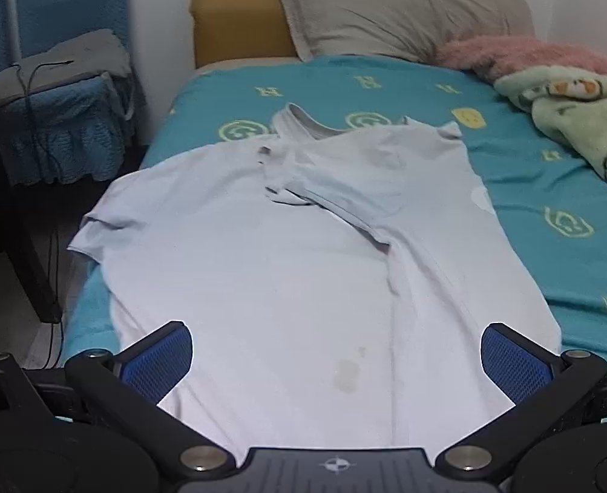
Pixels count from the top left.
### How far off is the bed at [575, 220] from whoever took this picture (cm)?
51.4 centimeters.

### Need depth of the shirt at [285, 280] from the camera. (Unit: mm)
401 millimeters.

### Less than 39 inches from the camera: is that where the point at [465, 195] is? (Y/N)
Y.

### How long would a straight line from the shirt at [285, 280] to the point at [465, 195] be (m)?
0.252 meters.

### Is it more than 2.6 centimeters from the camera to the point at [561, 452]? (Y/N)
Y.

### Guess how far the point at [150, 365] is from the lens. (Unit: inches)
4.4 inches.

